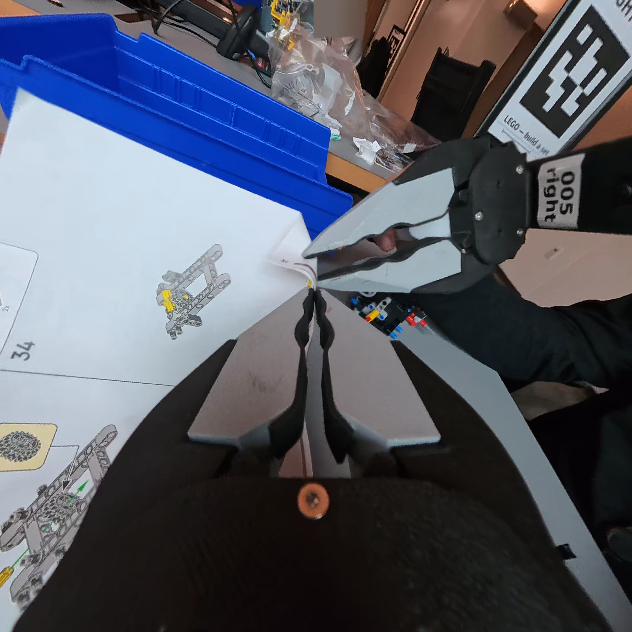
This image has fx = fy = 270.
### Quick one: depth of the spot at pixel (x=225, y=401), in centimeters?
It's roughly 7.3 cm from the lens.

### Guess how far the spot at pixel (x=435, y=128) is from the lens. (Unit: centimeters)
Maybe 95.9 cm.

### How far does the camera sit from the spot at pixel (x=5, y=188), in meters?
About 0.130 m.

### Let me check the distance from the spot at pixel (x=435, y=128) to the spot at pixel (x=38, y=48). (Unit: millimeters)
1095 mm

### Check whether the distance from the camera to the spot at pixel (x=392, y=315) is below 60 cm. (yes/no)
yes

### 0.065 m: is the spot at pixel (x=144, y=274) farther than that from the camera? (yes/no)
yes

